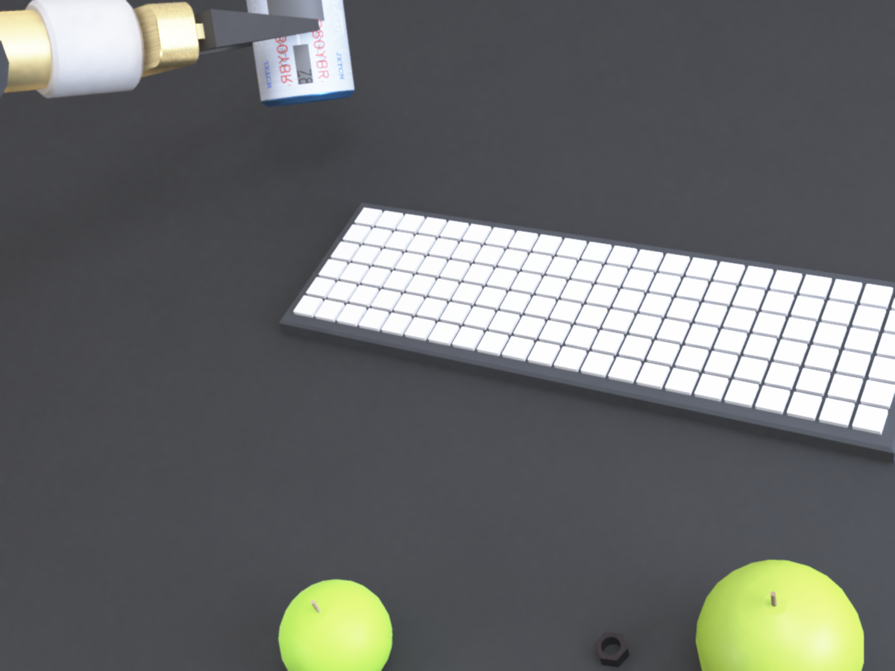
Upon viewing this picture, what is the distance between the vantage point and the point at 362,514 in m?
0.781

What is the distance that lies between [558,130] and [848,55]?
23.1 cm

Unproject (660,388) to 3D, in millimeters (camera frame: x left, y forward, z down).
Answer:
(-133, 769, 33)

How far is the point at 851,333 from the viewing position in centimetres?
75.7

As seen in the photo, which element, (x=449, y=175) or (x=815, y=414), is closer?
(x=815, y=414)

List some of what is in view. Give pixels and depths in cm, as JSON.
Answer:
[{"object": "keyboard", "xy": [617, 323], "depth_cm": 81.0}]

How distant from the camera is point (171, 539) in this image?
31.76 inches

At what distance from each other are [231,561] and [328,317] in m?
0.193

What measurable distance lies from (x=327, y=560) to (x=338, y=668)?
0.363ft

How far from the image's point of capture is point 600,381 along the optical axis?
0.786 m

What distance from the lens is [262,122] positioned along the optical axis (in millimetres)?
1099

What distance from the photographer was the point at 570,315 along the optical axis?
826 mm

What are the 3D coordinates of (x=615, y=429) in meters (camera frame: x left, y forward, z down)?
(-0.106, 0.775, 0.059)

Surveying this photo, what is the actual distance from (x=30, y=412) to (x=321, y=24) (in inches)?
14.39

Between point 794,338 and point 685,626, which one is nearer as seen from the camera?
point 685,626

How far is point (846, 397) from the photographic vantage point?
2.383 ft

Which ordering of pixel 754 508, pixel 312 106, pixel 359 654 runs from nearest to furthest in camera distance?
pixel 359 654, pixel 754 508, pixel 312 106

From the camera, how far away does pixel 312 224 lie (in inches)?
38.79
